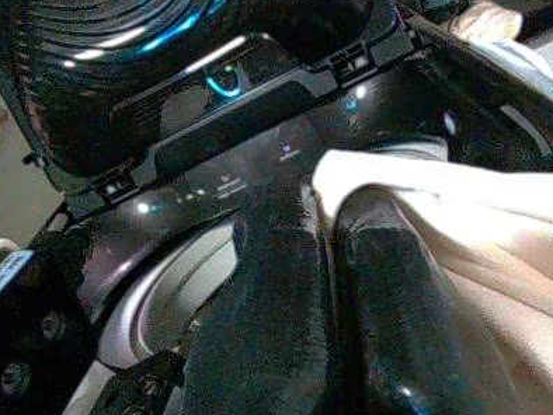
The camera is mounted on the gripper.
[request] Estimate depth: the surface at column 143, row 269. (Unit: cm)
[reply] 78.2 centimeters
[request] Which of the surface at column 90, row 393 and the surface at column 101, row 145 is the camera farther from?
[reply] The surface at column 101, row 145
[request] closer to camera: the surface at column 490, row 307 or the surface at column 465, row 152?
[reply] The surface at column 490, row 307
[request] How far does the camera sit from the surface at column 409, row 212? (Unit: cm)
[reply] 9.1 centimeters
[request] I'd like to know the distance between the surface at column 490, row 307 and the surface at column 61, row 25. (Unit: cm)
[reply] 64.0 centimeters
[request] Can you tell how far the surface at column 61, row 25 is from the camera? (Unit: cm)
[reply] 61.9 centimeters
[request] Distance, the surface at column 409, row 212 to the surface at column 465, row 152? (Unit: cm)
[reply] 41.4 centimeters
